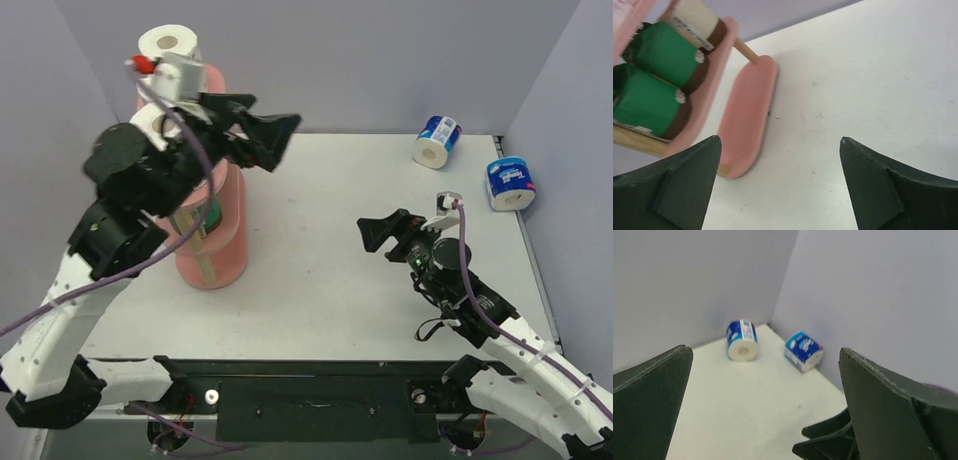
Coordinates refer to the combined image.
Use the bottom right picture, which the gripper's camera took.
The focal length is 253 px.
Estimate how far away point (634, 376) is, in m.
0.094
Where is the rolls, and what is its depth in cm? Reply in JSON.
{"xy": [742, 339], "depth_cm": 84.8}
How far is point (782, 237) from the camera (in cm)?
87.9
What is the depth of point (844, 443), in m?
0.359
